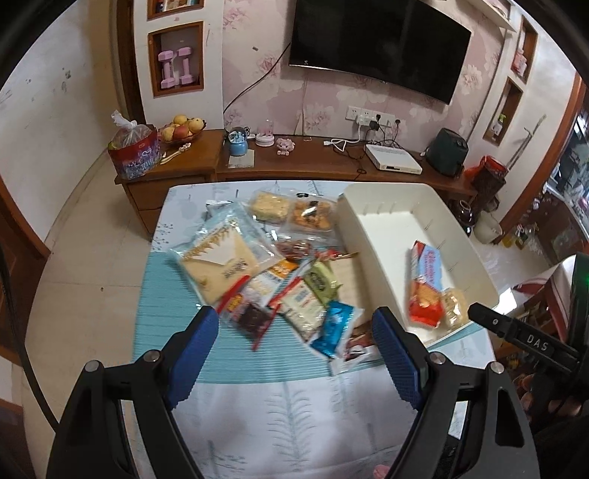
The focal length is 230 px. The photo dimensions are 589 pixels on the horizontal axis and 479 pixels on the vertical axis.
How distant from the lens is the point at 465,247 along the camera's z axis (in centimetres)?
37.2

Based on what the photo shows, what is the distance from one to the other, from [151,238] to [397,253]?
1.25 m

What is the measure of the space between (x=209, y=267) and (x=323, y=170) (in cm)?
90.6

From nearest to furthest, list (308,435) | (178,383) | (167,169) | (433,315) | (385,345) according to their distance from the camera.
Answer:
1. (178,383)
2. (385,345)
3. (308,435)
4. (433,315)
5. (167,169)

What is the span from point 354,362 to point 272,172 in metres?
0.94

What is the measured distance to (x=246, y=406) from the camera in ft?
0.81

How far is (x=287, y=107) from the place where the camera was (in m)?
1.17

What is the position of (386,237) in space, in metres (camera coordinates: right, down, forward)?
(0.192, -0.006, 0.459)

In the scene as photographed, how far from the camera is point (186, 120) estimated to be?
38.08 inches

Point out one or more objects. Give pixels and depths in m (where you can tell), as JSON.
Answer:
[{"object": "tabletop", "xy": [293, 418], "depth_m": 0.242}, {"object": "large pale sandwich-type packet", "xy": [222, 257], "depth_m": 0.335}, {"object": "white bin", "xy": [470, 250], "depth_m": 0.359}, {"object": "green packet", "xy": [319, 282], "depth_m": 0.345}, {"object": "clear puffed-snack bag", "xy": [455, 301]}, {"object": "blue packet", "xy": [337, 327], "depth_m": 0.303}]

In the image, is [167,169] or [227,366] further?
[167,169]

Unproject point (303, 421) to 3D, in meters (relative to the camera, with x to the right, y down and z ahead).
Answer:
(0.013, 0.243, 0.239)

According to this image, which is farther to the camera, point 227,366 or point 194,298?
point 194,298

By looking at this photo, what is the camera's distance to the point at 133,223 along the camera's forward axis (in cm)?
124.0

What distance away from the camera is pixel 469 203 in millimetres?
1365

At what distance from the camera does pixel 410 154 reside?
140.3 centimetres

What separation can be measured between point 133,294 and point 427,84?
6.718 ft

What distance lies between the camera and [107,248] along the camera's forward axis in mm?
1099
